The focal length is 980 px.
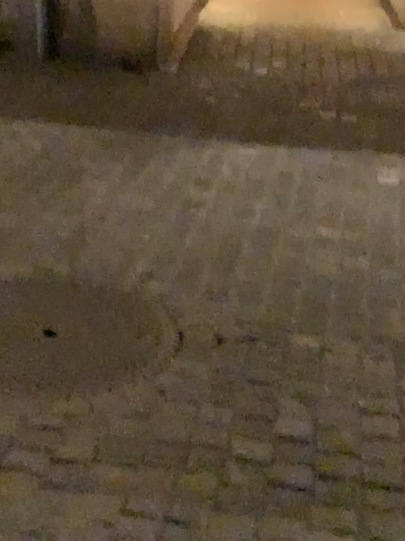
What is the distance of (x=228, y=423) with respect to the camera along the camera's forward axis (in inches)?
92.9

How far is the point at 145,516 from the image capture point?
2.01 m

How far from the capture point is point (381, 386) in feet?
8.45

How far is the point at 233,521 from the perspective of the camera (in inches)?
79.2

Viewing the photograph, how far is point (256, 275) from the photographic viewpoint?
3.20m

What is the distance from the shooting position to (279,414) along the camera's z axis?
2.42m

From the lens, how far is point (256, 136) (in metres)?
4.58

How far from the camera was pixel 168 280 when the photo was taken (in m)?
3.15

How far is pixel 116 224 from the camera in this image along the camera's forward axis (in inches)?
140
